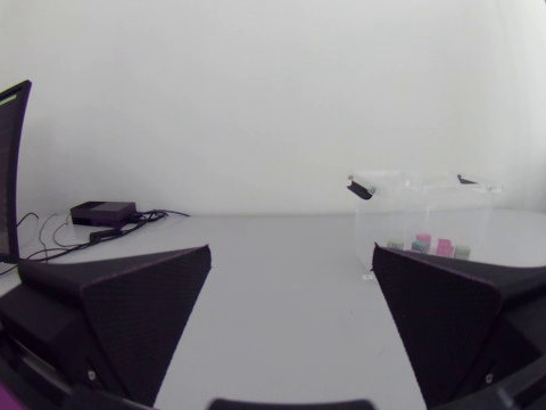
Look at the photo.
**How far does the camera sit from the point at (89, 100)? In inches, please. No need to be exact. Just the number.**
29

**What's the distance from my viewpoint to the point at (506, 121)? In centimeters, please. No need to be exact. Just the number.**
67

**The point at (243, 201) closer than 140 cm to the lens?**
Yes.

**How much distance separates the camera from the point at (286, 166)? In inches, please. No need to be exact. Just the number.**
30

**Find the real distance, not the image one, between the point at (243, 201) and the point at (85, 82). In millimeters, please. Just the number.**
785

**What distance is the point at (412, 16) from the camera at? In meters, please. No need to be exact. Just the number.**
0.60

